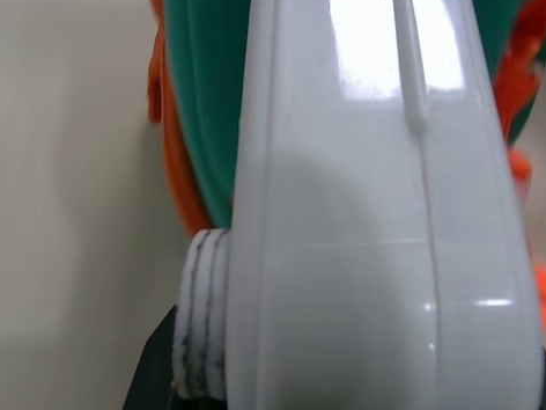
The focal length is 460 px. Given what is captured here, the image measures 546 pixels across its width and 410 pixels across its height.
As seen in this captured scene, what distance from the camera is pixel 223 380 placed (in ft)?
0.203

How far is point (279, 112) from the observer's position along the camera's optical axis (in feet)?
0.205

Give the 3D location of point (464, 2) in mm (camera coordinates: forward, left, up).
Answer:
(69, -30, 31)

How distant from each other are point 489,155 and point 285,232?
0.097 feet

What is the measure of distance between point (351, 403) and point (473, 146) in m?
0.037

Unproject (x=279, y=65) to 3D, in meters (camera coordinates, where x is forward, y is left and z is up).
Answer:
(0.066, -0.001, 0.020)

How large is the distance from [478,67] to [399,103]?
1.4cm

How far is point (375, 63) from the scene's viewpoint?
0.215ft

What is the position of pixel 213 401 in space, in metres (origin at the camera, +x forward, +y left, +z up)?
(0.064, 0.008, -0.028)

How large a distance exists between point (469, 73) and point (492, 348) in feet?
0.125

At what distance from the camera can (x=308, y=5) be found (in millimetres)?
69

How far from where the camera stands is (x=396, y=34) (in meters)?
0.067

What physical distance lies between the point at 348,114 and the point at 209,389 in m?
0.043

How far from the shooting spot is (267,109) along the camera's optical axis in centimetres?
6.3

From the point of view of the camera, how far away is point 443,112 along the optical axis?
62 mm

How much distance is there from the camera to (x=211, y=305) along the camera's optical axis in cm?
6.2

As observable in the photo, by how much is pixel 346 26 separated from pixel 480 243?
0.122 feet

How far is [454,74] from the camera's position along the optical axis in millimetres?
65
